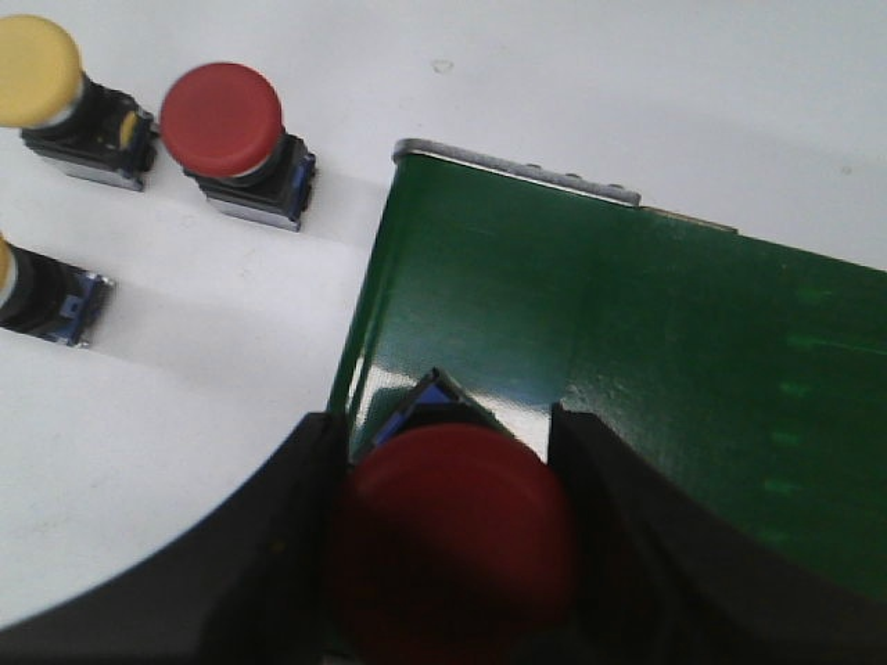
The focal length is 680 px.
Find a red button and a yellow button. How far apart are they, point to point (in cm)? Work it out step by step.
Red button: pixel (455, 535), depth ≈ 9.8 cm
Yellow button: pixel (35, 72), depth ≈ 21.6 cm
Offset in the image plane ≈ 16.8 cm
Depth offset = 21.6 - 9.8 = 11.8 cm
Straight-line distance = √(offset in the image plane² + depth offset²) = √(16.8² + 11.8²) = 20.5 cm
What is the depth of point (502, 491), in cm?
10.0
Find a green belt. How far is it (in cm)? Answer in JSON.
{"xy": [598, 374], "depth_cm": 20.8}
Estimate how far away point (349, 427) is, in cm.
20.4
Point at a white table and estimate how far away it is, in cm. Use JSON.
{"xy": [209, 403], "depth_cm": 27.2}
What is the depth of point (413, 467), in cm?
10.1
